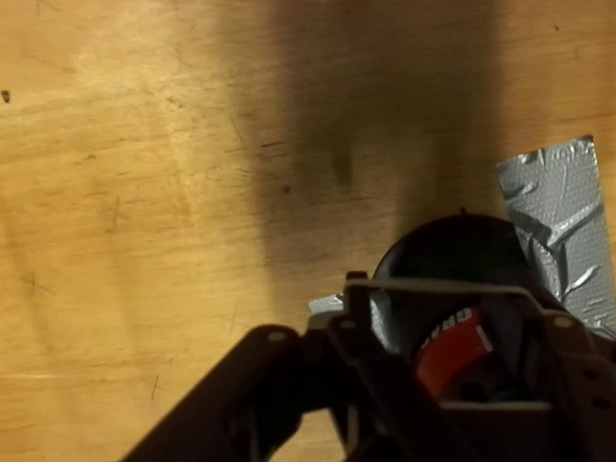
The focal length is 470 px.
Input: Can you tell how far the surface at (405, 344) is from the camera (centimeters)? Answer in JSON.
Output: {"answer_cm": 18}
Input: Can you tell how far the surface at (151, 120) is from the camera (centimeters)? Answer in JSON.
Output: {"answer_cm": 24}
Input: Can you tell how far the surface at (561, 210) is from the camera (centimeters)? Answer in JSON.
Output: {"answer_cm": 23}
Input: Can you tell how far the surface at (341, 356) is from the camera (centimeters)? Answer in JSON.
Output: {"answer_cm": 11}
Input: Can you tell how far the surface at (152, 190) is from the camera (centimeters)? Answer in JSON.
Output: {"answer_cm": 25}
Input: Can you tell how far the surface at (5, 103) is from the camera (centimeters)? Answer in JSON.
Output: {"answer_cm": 24}
